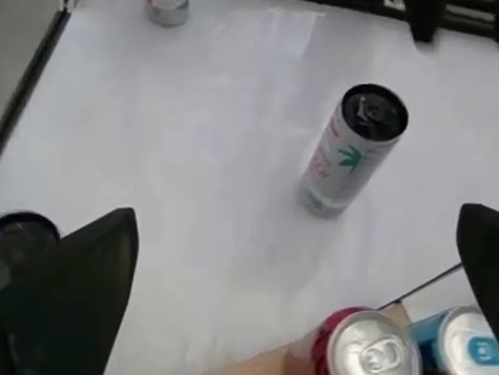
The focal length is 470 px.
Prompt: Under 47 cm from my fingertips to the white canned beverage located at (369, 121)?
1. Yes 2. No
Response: 1.

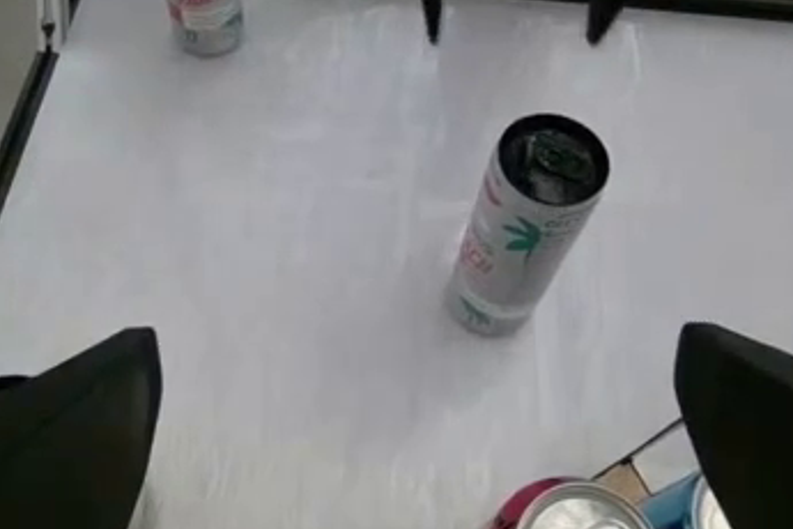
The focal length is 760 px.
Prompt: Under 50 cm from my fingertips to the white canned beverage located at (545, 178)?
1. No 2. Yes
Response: 2.

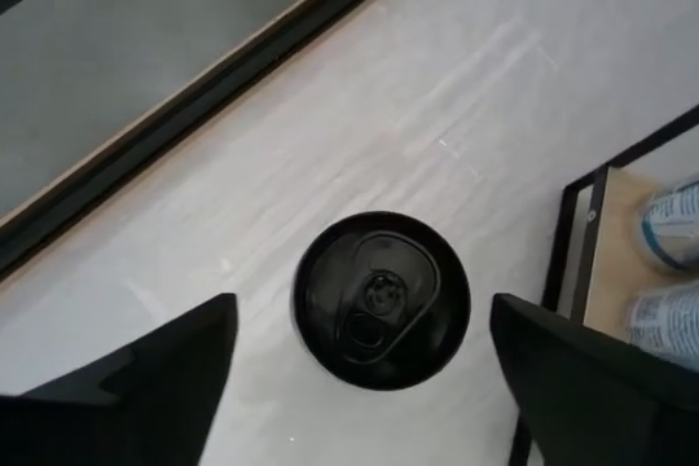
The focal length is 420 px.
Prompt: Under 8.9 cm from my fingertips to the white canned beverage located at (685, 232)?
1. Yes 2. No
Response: 2.

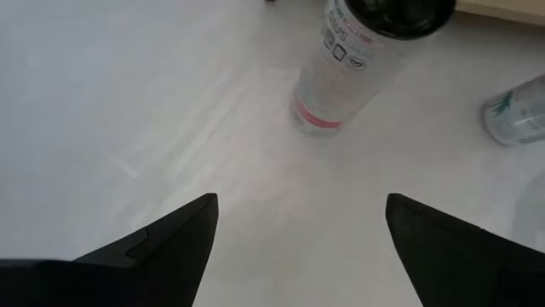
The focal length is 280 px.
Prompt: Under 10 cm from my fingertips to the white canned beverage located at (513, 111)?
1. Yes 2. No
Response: 2.

